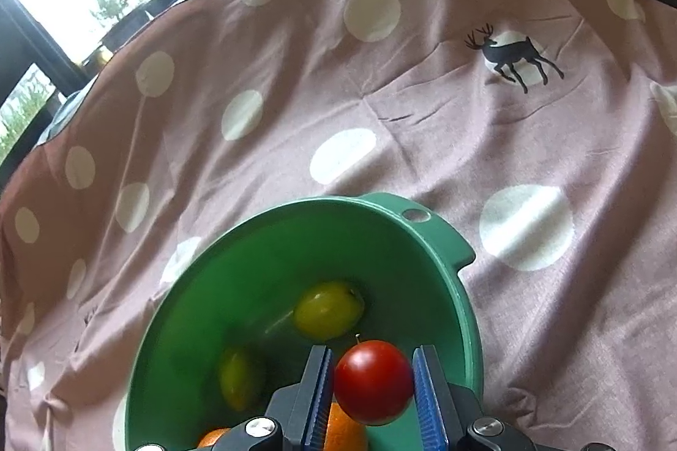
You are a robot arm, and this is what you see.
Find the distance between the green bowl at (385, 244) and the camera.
roughly 192mm
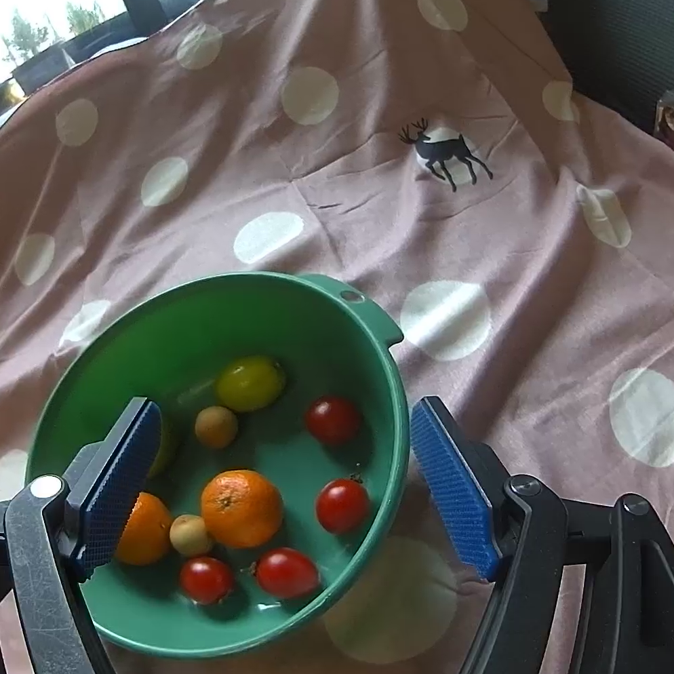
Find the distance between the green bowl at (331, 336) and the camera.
roughly 223mm
